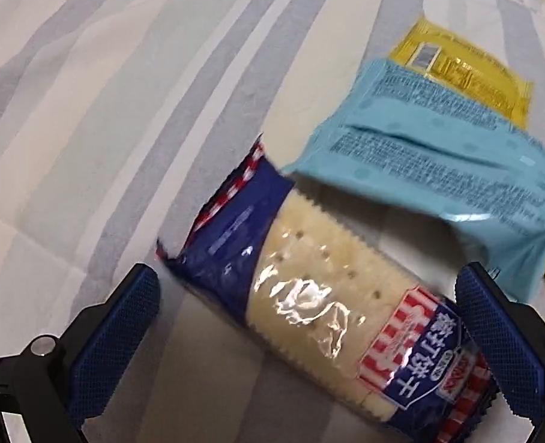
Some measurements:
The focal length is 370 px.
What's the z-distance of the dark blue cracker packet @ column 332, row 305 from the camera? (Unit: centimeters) about 10.6 cm
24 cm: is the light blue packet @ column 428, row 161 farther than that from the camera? no
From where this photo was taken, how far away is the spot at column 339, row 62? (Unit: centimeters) about 16.5 cm
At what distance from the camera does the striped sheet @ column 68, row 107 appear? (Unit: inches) about 5.8 in
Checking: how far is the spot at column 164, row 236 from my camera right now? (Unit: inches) about 5.2 in
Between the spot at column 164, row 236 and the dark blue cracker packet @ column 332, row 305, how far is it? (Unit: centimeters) about 6.5 cm
